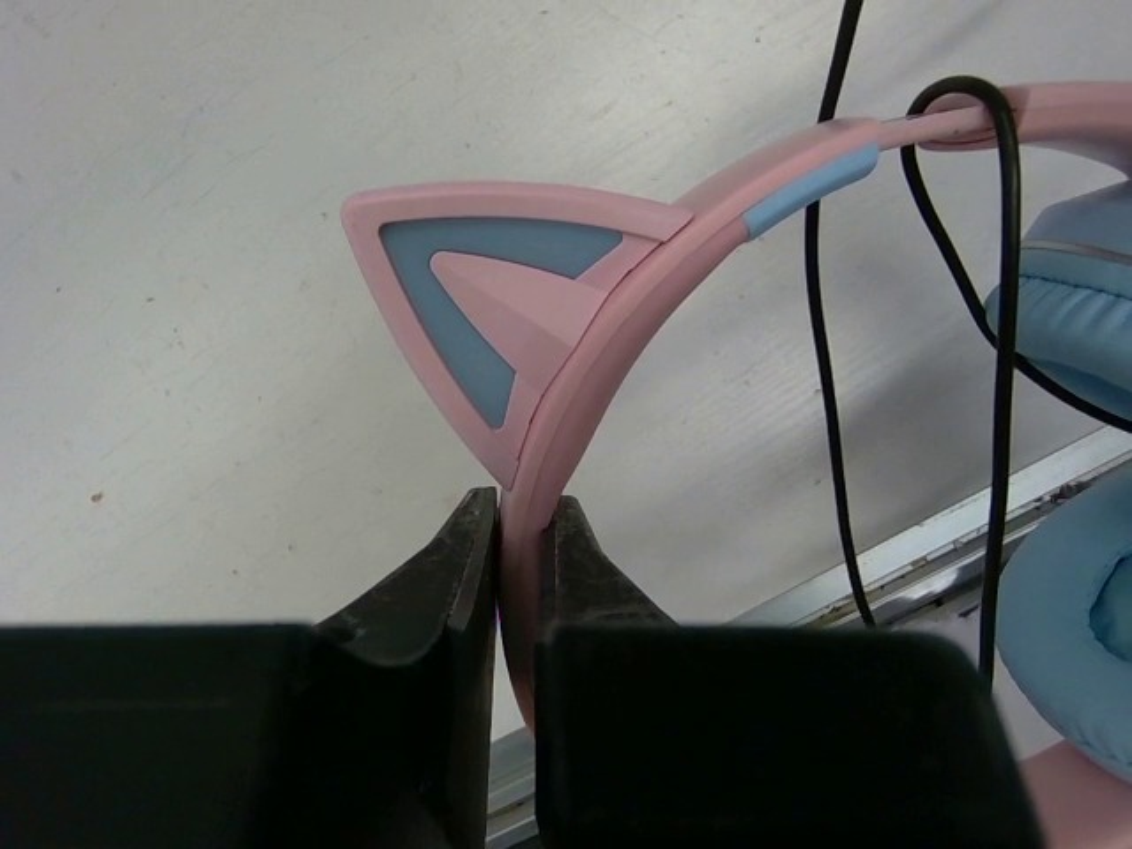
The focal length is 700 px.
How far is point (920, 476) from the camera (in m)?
0.282
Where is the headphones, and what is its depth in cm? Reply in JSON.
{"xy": [524, 292], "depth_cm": 10.8}
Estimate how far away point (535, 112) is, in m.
0.275
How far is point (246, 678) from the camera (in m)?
0.033
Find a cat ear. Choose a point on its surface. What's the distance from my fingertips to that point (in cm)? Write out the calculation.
Where the fingertips would meet: pixel (527, 509), depth: about 14.9 cm
Cat ear: pixel (489, 275), depth: about 10.7 cm
Forward = object depth - fingertip depth = 10.7 - 14.9 = -4.2 cm
Right of the fingertips: about -0.4 cm
Down from the fingertips: about -4.1 cm
Total distance = sqrt(forward^2 + right^2 + down^2) = sqrt((-4.2)^2 + (-0.4)^2 + (-4.1)^2) = 5.9 cm
